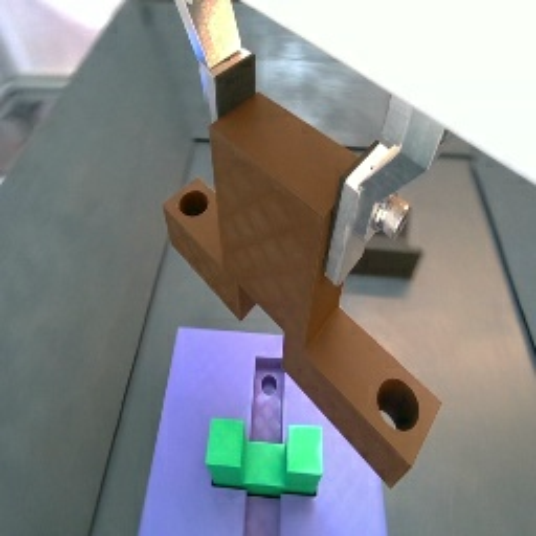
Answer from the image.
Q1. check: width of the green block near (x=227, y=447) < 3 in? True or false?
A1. true

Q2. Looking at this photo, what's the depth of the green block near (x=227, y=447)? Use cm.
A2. The green block near (x=227, y=447) sits about 28.6 cm away.

